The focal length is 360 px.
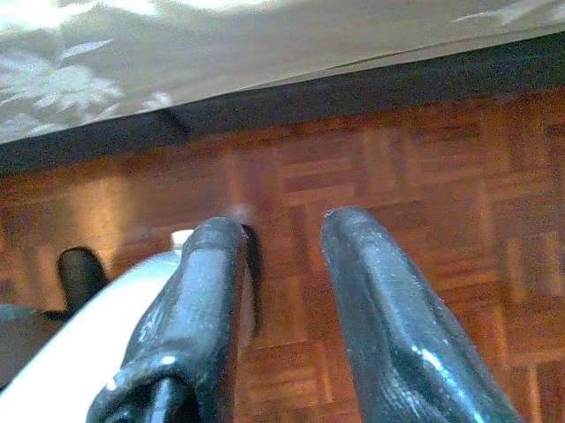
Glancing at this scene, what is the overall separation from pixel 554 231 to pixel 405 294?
2.988 ft

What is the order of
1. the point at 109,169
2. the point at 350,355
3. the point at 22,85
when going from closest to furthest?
the point at 350,355
the point at 22,85
the point at 109,169

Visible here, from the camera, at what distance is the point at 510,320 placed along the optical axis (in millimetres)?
764

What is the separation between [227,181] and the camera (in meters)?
0.676

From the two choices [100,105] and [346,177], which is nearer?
[100,105]

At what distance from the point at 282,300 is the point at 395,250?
2.146ft

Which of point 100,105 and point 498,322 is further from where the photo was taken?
point 498,322

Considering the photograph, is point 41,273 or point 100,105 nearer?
point 100,105

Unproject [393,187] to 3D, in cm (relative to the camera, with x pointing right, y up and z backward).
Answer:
(22.1, 4.2, -71.7)

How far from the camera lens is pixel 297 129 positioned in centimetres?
68.4

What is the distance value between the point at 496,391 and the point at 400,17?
0.370 m

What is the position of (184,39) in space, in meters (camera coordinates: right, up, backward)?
(-0.089, 0.151, -0.313)

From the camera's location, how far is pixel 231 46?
0.332 metres

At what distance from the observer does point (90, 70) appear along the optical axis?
1.082ft

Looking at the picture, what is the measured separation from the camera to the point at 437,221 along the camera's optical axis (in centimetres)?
73.1

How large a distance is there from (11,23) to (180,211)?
1.399 feet

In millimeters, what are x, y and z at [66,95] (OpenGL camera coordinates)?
(-222, 115, -356)

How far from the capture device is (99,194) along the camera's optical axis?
654 mm

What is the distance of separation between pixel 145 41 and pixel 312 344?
0.613 m

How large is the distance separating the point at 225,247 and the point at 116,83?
0.347m

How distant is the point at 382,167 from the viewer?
2.338 ft

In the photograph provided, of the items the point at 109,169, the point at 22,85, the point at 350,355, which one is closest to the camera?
the point at 350,355

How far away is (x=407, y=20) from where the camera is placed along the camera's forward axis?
351 mm
